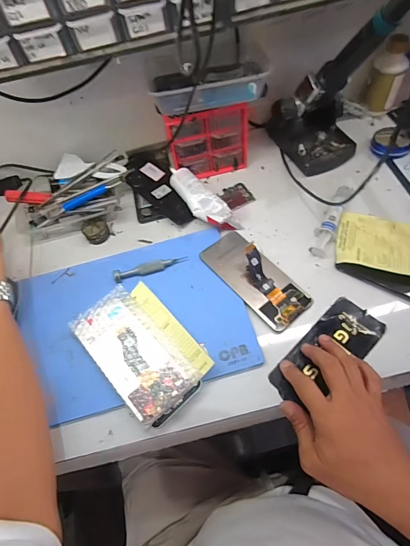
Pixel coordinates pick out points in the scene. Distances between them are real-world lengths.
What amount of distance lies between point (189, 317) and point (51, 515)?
0.25m

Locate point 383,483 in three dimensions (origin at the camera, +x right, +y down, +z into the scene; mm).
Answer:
(163, 192, 311)

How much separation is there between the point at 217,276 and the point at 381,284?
8.62 inches

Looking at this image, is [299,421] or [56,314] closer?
[299,421]

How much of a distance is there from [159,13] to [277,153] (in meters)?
0.30

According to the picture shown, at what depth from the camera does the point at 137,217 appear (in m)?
0.56

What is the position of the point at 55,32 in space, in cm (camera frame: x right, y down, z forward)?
(-15.7, -25.3, 35.9)

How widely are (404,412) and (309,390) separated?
36.9 centimetres

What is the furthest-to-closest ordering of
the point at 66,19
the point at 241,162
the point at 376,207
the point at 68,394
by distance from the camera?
the point at 241,162, the point at 376,207, the point at 68,394, the point at 66,19

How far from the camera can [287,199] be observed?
55.1cm

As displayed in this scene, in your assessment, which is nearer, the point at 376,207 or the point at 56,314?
the point at 56,314

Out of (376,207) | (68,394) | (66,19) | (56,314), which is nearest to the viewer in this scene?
(66,19)

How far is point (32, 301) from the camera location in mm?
485

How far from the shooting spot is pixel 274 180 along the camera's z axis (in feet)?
1.89

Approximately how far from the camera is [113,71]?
0.60 meters

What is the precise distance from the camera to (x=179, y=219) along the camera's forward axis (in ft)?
1.78

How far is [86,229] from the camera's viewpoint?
0.54 metres

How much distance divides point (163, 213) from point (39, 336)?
0.838ft

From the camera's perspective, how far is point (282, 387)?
406 millimetres

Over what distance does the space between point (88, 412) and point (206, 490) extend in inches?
9.58

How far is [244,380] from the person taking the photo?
0.41 m

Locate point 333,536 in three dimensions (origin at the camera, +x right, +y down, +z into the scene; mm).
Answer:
(124, 255, 329)
